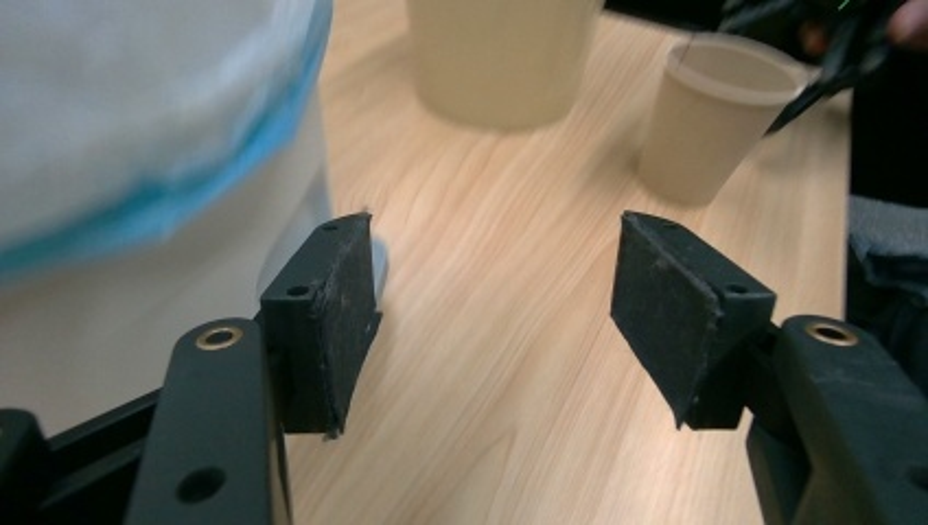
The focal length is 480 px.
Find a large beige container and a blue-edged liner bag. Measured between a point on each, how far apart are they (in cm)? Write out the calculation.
Large beige container: pixel (504, 55), depth ≈ 30.8 cm
Blue-edged liner bag: pixel (141, 121), depth ≈ 8.6 cm
Difference in the image plane ≈ 13.9 cm
Depth difference = 30.8 - 8.6 = 22.2 cm
Straight-line distance = sqrt(difference in the image plane^2 + depth difference^2) = sqrt(13.9^2 + 22.2^2) = 26.2 cm
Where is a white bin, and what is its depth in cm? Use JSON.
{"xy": [132, 272], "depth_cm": 11.2}
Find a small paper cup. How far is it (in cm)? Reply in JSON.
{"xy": [718, 117], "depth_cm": 26.0}
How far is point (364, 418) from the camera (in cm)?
20.1
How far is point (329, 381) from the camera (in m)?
0.08
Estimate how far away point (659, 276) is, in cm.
9.2
